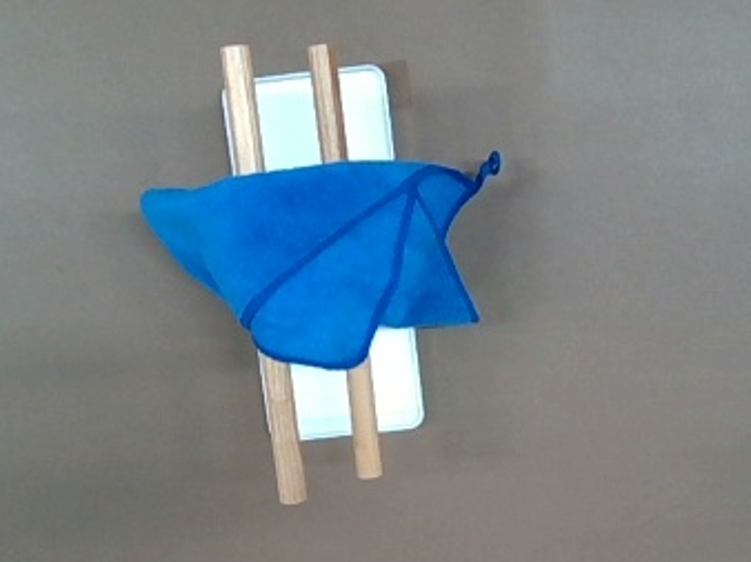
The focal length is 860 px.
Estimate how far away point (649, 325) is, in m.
0.58
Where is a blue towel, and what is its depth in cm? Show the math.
Pixel: (321, 256)
Endpoints: (318, 165), (344, 368)
Apparent size = √((344 − 318)² + (368 − 165)²) = 205 px
Real size ≈ 10.6 cm
Distance = focal length × real size ÷ apparent size = 860 × 10.6 ÷ 205 = 44.5 cm
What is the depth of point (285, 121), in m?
0.55
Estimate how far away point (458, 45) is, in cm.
54.8
